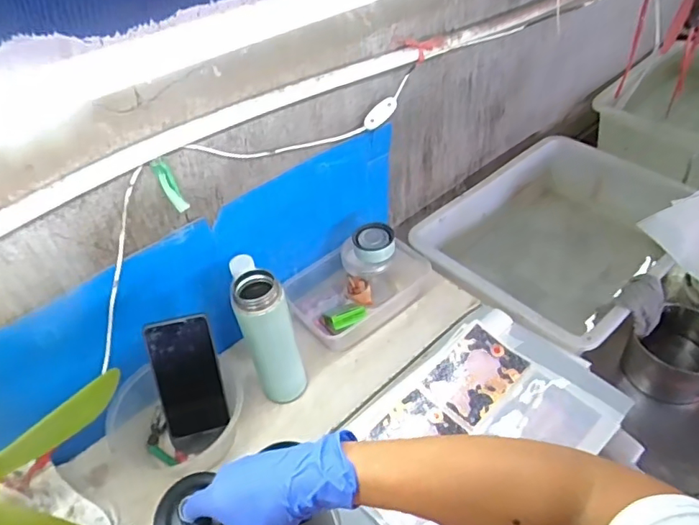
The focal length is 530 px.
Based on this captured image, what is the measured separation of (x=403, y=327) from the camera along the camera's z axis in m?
0.825

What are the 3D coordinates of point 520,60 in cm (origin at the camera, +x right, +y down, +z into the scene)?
(33.9, -40.1, 105.0)

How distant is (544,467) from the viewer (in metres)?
0.319

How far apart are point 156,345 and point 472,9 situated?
0.700 m

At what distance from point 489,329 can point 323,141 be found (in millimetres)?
374

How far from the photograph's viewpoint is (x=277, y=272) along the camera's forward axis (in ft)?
2.649

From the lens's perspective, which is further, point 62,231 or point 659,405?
point 659,405

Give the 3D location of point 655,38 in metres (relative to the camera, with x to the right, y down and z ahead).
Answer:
(0.567, -0.415, 0.983)

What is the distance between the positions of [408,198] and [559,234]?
17.22 inches

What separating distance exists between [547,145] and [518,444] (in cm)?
108.0

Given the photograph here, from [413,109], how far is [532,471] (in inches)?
25.95

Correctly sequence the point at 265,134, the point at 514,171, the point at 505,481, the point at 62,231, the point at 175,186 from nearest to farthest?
1. the point at 505,481
2. the point at 62,231
3. the point at 175,186
4. the point at 265,134
5. the point at 514,171

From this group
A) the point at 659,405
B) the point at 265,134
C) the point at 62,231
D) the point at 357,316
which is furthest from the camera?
the point at 659,405

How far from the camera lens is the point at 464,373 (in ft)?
2.478

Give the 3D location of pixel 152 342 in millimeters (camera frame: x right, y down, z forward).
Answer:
(-231, 94, 612)

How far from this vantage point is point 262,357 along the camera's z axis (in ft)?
2.217

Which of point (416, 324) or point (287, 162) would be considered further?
point (416, 324)

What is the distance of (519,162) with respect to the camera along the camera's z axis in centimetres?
118.7

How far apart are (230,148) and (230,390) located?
12.03 inches

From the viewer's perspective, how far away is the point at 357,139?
0.777 metres

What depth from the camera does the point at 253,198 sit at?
27.64 inches

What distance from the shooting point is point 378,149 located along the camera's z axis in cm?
81.8

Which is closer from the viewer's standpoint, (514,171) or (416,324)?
(416,324)
